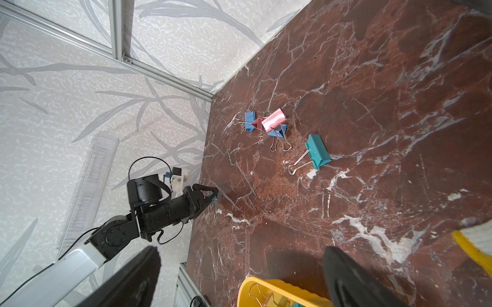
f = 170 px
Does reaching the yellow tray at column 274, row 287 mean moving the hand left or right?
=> right
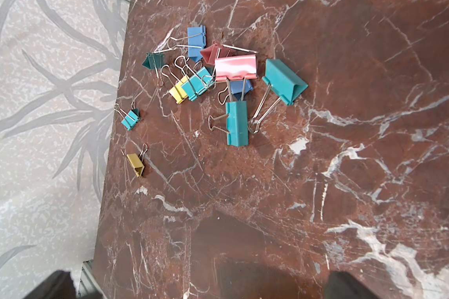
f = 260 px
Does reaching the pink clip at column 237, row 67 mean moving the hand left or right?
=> right
